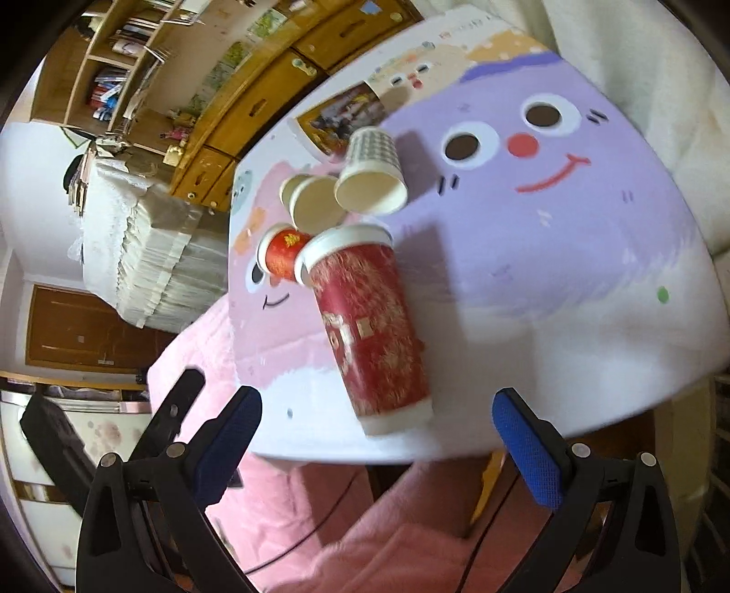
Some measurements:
the tall red paper cup at pixel column 348, row 262 grasp width (centimetres) = 6.6
the tall red paper cup at pixel column 348, row 262 max extent (centimetres) = 16.7
the small red cup at pixel column 279, row 247 distance from the tall red paper cup at pixel column 348, row 262 (centimetres) = 12.7
depth order the tall red paper cup at pixel column 348, row 262 vs the small red cup at pixel column 279, row 247 - farther = small red cup
